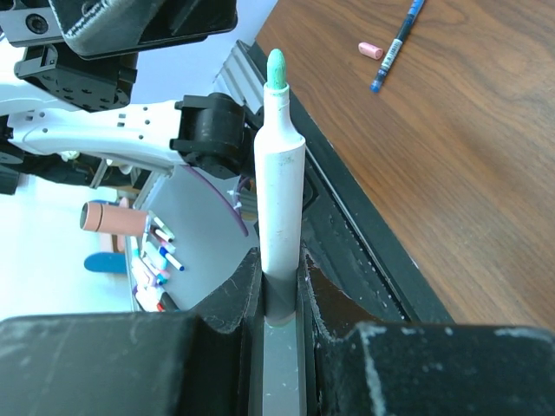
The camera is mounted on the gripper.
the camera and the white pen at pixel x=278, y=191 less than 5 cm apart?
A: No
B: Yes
A
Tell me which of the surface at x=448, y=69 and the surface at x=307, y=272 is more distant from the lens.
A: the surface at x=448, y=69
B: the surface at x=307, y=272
A
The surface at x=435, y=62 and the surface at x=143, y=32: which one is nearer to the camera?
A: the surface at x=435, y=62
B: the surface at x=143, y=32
B
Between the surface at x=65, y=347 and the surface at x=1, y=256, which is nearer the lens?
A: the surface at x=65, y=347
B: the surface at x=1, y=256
A
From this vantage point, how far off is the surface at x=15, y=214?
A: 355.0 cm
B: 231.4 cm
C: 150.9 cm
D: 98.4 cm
B
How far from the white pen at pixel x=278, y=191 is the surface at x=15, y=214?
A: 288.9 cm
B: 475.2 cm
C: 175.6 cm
A
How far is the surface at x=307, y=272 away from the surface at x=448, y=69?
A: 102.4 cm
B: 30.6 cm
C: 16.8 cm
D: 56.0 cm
B
